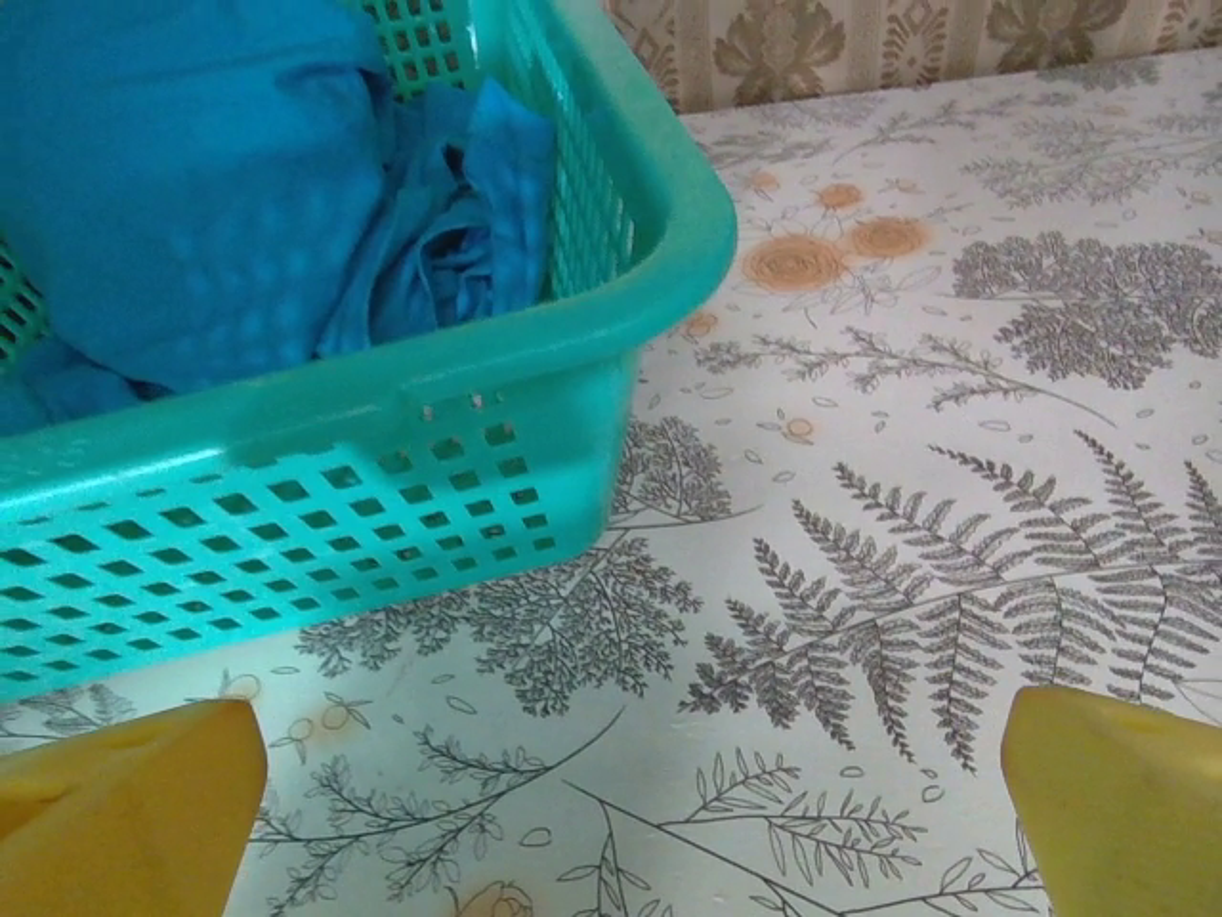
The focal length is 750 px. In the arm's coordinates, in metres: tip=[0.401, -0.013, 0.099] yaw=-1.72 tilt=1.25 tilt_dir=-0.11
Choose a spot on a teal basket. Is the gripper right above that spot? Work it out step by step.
Teal basket: at (659, 230)
Spot straight below the gripper: (682, 913)
Offset right in the picture ≈ 0.010 m (as if seen from straight overhead; perspective puts the point's pixel left of the landing spot)
Offset up in the picture ≈ 0.083 m
Picture right, in the arm's axes = (cos(yaw), sin(yaw)) = (cos(-1.72), sin(-1.72)) = (-0.149, -0.989)
Picture up, in the arm's axes = (-sin(yaw), cos(yaw)) = (0.989, -0.149)
Move = offset right × picture right + offset up × picture up = 0.010 × (-0.149, -0.989) + 0.083 × (0.989, -0.149) = (0.081, -0.022) m
New position = tip + move = (0.401, -0.013) + (0.081, -0.022) = (0.482, -0.035) m
Distance to move = √(0.081² + (-0.022)²) = 0.084 m
Lined up (within 0.02 m)? 0.084 ≥ 0.02, so no
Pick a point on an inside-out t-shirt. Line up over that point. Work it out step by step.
Inside-out t-shirt: at (191, 172)
Spot straight below the gripper: (682, 913)
Offset right in the picture ≈ -0.150 m
Offset up in the picture ≈ 0.208 m
Picture right, in the arm's axes = (cos(yaw), sin(yaw)) = (cos(-1.72), sin(-1.72)) = (-0.149, -0.989)
Picture up, in the arm's axes = (-sin(yaw), cos(yaw)) = (0.989, -0.149)
Move = offset right × picture right + offset up × picture up = -0.150 × (-0.149, -0.989) + 0.208 × (0.989, -0.149) = (0.228, 0.117) m
New position = tip + move = (0.401, -0.013) + (0.228, 0.117) = (0.629, 0.104) m
Distance to move = √(0.228² + 0.117²) = 0.256 m
Already lined up (within 0.02 m)? 0.256 ≥ 0.02, so no
